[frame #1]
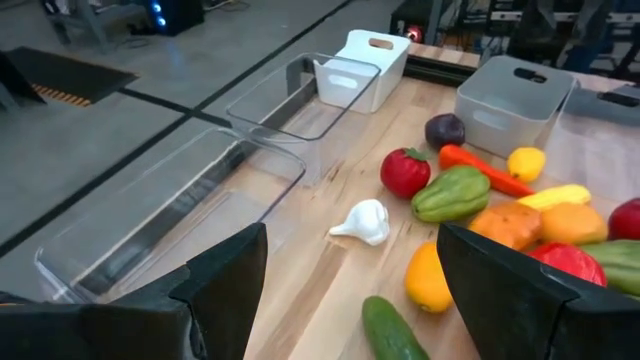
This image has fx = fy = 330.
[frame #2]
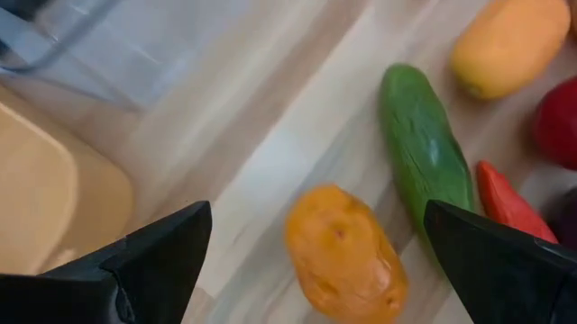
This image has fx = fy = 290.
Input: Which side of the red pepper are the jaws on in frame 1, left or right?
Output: left
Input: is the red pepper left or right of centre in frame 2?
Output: right
